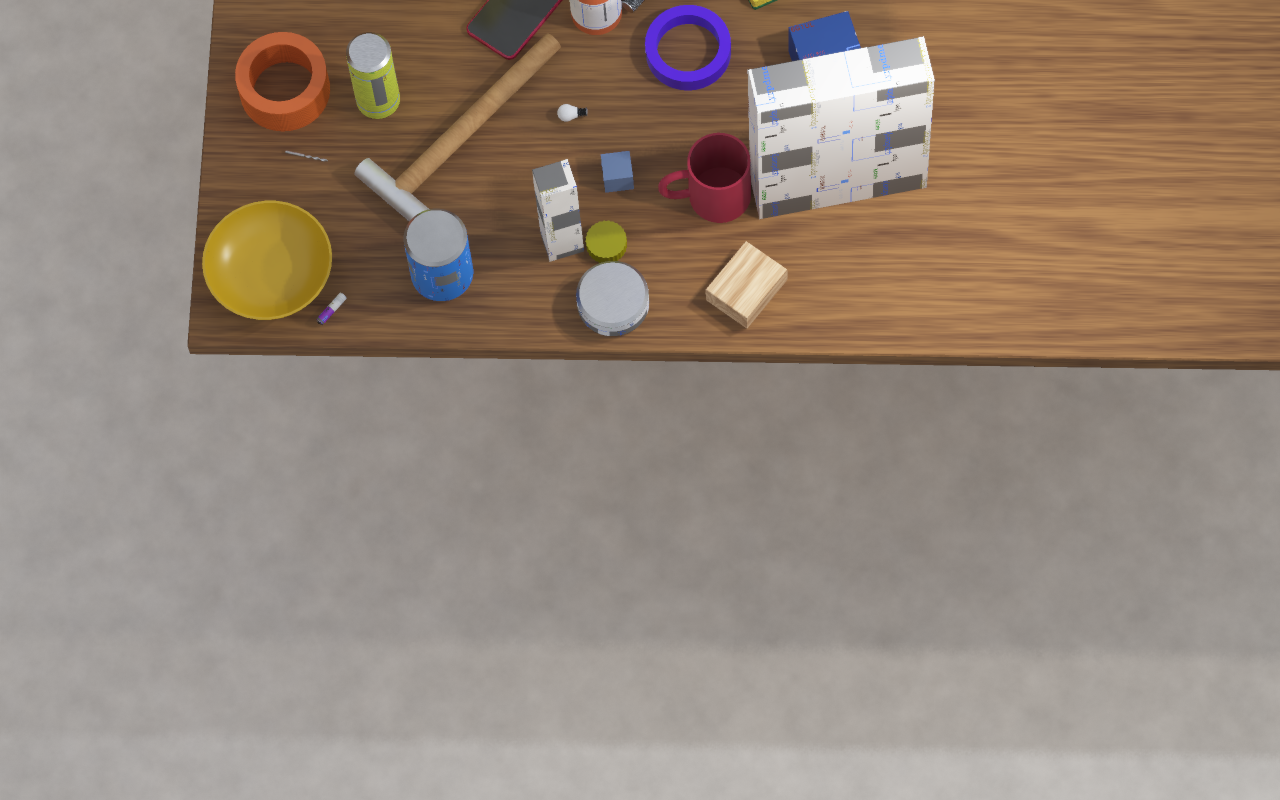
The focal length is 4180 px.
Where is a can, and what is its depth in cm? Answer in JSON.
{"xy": [438, 254], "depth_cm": 483.5}
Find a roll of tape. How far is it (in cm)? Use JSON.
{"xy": [279, 53], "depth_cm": 503.5}
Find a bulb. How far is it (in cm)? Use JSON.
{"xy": [570, 112], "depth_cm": 499.9}
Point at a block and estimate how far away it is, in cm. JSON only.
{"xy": [617, 171], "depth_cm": 495.0}
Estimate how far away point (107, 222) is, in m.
5.779
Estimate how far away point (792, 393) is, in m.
5.650
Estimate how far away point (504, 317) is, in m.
4.923
